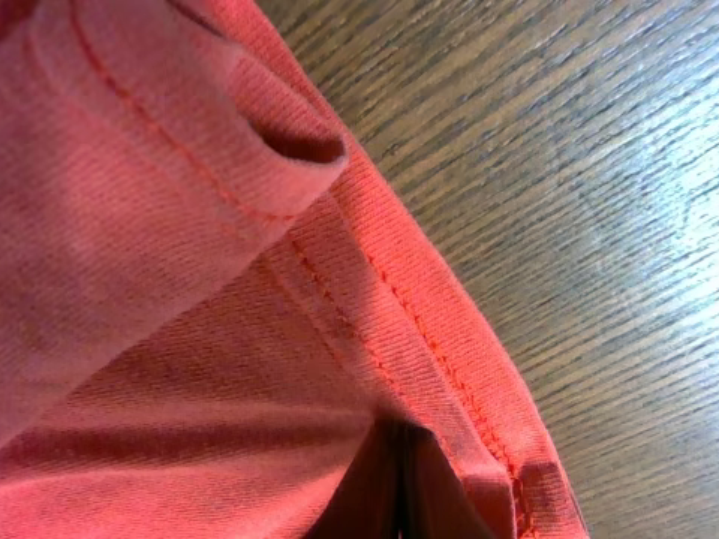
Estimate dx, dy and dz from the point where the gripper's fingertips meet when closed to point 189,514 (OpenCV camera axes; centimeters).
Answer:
(-4.4, 1.8, 1.2)

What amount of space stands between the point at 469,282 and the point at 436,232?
0.035 ft

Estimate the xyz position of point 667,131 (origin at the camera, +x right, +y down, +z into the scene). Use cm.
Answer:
(4.3, -1.9, 6.4)

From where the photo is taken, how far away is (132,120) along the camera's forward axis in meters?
0.07

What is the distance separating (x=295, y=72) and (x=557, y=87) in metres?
0.04

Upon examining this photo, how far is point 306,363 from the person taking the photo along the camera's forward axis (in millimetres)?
87

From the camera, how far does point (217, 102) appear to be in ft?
0.22

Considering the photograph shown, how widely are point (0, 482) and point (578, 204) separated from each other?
121 millimetres

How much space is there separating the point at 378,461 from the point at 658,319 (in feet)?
0.17

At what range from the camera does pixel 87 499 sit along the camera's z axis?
106mm

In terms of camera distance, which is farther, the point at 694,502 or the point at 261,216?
the point at 694,502

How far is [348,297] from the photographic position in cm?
8.1

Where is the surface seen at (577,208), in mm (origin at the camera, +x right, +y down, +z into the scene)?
(33, -9, 71)

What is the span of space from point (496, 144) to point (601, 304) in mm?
34

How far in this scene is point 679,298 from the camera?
0.08m

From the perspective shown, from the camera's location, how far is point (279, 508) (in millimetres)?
105

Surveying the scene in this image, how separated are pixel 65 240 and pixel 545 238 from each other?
0.07 metres

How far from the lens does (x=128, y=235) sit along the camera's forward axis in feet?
0.25

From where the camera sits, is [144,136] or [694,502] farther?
[694,502]

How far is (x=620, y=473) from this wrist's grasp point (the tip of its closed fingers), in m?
0.05

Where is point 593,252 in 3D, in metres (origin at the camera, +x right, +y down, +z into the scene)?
(0.037, -0.003, 0.074)

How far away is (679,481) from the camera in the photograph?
0.316 feet

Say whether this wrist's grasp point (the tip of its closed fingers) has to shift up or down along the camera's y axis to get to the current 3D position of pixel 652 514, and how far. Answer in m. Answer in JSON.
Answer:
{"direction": "down", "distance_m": 0.020}

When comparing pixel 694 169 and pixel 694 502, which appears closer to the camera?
pixel 694 169

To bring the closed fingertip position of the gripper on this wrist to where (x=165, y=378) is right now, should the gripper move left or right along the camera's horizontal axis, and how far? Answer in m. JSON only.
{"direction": "left", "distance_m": 0.043}
